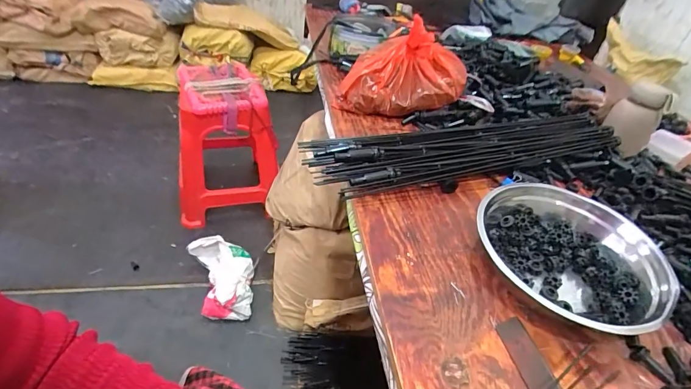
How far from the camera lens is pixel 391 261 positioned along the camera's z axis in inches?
18.74

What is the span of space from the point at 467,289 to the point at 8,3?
8.628 feet

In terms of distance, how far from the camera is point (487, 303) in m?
0.45

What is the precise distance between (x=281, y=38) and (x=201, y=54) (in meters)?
0.49

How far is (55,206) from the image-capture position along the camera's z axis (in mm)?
1493

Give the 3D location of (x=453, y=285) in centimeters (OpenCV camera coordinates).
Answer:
(13.2, 11.0, 46.3)

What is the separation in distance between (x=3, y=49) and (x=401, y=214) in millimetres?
2551

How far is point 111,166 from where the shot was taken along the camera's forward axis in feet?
5.71

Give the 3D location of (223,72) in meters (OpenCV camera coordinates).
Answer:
(-0.461, -0.461, 1.440)

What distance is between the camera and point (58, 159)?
1736 mm

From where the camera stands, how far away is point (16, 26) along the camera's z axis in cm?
200.4

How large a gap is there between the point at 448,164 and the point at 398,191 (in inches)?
4.09

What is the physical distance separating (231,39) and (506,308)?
2211mm

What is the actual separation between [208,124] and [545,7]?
133.6 centimetres

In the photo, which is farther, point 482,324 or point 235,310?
point 235,310

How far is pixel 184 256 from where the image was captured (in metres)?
1.36

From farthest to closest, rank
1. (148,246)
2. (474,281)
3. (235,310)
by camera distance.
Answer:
(148,246) > (235,310) > (474,281)

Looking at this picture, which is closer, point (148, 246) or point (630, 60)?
point (148, 246)

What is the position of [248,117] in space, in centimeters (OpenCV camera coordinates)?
(-34.1, -27.0, 133.1)

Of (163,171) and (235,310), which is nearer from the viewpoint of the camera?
(235,310)

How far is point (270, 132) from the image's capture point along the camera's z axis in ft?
4.42

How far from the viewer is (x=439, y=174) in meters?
0.60

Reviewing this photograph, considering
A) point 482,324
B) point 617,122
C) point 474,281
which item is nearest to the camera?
point 482,324
